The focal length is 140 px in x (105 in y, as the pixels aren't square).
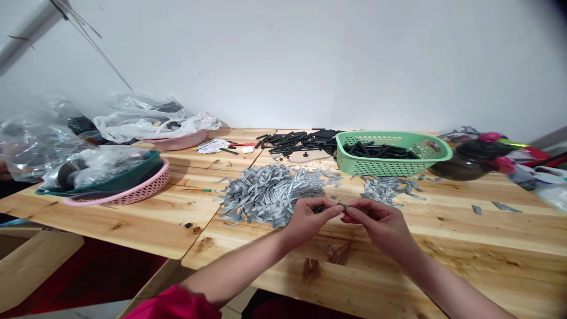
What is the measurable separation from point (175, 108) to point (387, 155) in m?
1.09

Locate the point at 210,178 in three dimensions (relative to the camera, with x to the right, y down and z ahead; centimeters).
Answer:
(-26.6, 9.5, 49.0)

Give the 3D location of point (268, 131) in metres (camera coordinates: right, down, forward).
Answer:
(-0.096, -0.208, 0.801)

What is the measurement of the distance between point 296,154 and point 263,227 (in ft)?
1.14

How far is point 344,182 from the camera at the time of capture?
42.8 cm

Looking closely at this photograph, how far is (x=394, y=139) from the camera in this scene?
49.3cm

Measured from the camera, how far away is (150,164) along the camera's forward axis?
41.7cm

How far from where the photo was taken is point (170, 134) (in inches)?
21.80

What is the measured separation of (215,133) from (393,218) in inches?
36.48

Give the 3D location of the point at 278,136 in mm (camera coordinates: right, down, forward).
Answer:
(-33, -152, 719)

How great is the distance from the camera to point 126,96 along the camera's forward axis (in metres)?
0.67

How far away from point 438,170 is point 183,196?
0.81 metres

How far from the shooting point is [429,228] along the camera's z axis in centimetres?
30.5

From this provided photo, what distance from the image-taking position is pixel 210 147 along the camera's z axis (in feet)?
2.24

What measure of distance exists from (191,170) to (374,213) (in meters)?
0.61

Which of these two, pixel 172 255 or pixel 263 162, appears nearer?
pixel 172 255

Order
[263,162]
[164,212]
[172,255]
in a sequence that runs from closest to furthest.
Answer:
[172,255] → [164,212] → [263,162]

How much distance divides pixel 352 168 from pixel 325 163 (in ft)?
0.37

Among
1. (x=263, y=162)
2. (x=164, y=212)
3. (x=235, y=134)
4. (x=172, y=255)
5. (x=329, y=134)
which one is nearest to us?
(x=172, y=255)

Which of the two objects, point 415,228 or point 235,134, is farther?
point 235,134

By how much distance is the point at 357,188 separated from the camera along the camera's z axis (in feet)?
1.34

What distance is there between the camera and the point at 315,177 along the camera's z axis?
449mm

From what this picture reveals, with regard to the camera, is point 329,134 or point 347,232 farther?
point 329,134
